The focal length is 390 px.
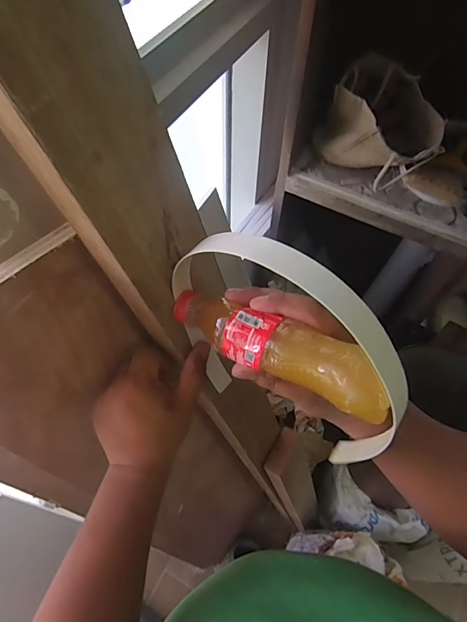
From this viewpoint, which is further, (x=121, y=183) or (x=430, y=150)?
(x=430, y=150)

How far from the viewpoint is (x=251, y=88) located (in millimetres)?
927

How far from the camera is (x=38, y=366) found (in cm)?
32.8

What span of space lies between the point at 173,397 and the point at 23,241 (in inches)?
7.09

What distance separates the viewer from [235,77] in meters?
0.924

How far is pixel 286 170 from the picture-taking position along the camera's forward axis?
81.9cm

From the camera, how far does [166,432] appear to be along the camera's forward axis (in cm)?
34.6

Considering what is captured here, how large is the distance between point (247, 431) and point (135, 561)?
0.294 meters

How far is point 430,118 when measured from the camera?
74.3cm

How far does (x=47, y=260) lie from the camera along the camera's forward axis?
0.948ft

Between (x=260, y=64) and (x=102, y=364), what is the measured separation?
0.802 metres

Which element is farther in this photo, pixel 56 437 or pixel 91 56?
pixel 56 437

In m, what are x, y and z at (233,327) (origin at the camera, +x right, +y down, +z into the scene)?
(0.000, 0.012, 0.288)

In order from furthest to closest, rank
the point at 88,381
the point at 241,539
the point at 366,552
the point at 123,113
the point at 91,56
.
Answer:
the point at 241,539, the point at 366,552, the point at 88,381, the point at 123,113, the point at 91,56

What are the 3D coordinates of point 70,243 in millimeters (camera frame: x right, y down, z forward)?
(-124, -52, 293)

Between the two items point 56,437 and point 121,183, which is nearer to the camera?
point 121,183

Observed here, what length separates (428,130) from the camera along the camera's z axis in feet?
2.483

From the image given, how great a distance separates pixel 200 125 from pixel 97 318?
81.9cm

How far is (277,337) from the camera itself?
276 mm

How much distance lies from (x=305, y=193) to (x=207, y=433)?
532 mm

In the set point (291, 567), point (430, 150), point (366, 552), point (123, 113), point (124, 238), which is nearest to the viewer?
point (123, 113)

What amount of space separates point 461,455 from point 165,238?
0.319 m

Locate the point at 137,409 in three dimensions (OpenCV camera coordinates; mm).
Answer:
(-84, 85, 336)
